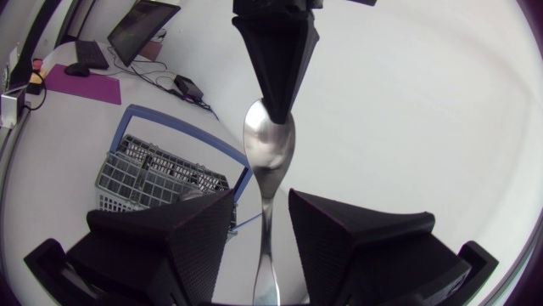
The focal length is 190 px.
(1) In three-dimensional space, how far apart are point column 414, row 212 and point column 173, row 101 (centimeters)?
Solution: 113.8
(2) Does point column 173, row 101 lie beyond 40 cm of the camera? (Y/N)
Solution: Y.
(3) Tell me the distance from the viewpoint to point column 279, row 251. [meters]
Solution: 0.454
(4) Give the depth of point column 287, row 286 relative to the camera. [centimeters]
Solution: 35.2
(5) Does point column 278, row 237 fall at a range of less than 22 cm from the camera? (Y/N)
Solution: N.
